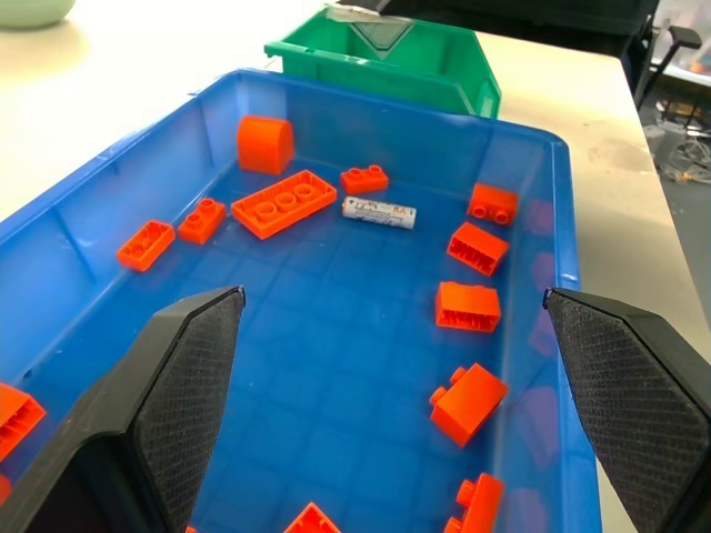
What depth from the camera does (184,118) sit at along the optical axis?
0.853 ft

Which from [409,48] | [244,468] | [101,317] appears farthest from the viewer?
[409,48]

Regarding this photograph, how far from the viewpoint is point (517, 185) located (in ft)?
0.969

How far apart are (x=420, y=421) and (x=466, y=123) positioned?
19.2 cm

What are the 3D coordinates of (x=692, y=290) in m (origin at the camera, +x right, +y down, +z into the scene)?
(0.223, 0.014, 0.280)

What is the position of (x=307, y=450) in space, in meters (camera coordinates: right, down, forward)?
(-0.018, 0.075, 0.179)

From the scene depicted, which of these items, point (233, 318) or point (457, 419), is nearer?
point (233, 318)

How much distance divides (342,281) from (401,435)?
9.1 cm

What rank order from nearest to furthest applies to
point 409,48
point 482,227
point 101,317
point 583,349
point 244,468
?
point 583,349
point 244,468
point 101,317
point 482,227
point 409,48

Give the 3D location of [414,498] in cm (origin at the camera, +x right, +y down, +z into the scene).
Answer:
(2.5, 8.9, 16.8)

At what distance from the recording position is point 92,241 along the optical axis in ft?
0.697

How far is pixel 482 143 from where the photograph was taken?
0.946 ft

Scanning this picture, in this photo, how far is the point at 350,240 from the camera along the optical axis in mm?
269

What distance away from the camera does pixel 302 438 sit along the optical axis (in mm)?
183

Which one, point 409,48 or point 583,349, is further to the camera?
point 409,48

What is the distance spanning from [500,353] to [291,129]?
0.211 metres

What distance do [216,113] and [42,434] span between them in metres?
0.208

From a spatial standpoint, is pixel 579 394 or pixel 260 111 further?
pixel 260 111

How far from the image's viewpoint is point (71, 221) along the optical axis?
19.8 centimetres

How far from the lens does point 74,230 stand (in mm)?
201

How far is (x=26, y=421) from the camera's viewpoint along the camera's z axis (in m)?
0.169

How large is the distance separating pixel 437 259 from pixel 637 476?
200 mm

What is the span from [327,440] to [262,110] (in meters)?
0.233
